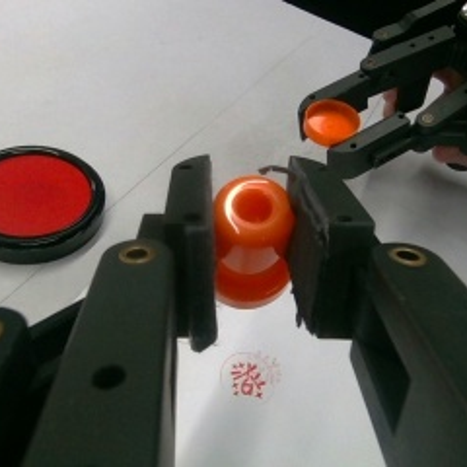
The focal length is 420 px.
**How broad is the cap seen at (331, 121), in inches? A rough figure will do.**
Around 1 inch

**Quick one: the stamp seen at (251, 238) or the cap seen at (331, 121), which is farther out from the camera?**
The cap

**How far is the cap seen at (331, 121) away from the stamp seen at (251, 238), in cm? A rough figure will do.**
Around 13 centimeters

